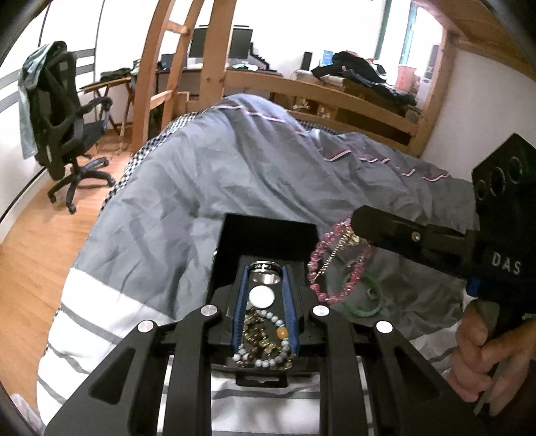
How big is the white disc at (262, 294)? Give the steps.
Physical size ≈ 3.1 cm
Endpoints: (252, 304), (271, 288)
Apparent size = √((271 − 252)² + (304 − 288)²) = 25 px
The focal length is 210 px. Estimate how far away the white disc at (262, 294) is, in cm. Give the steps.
Depth = focal length × physical size / apparent size = 210 × 3.1 / 25 = 26.0 cm
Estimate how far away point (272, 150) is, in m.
0.412
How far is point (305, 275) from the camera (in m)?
0.265
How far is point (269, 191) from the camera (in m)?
0.353
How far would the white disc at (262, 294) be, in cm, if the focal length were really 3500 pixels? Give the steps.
Depth = focal length × physical size / apparent size = 3500 × 3.1 / 25 = 434.0 cm
